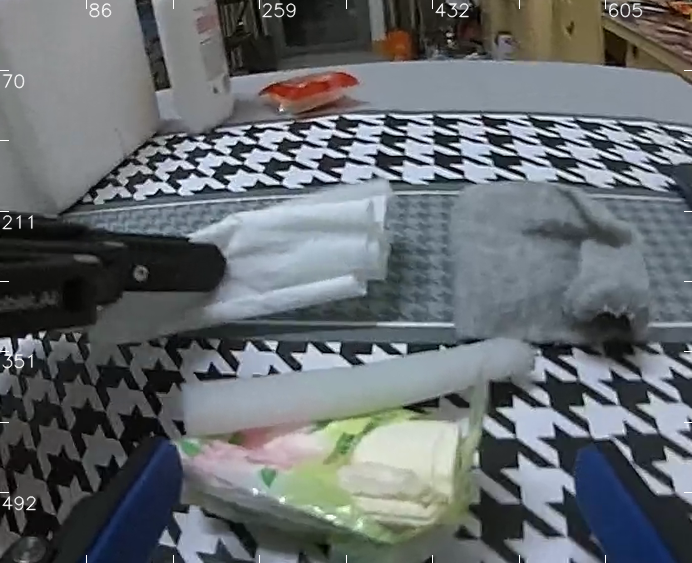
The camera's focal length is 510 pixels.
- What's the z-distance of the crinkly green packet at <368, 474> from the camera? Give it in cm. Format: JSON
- {"value_cm": 10.9}
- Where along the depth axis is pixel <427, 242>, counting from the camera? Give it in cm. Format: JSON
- {"value_cm": 23.4}
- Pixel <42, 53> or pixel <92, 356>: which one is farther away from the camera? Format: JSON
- {"value": "pixel <42, 53>"}
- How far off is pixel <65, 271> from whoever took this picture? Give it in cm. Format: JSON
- {"value_cm": 11.8}
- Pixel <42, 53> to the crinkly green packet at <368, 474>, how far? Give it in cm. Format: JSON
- {"value_cm": 32.2}
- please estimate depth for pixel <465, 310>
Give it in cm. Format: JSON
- {"value_cm": 17.6}
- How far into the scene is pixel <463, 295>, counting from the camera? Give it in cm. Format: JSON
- {"value_cm": 17.9}
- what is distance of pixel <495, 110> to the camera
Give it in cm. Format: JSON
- {"value_cm": 36.6}
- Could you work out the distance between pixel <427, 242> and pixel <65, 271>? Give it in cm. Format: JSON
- {"value_cm": 16.1}
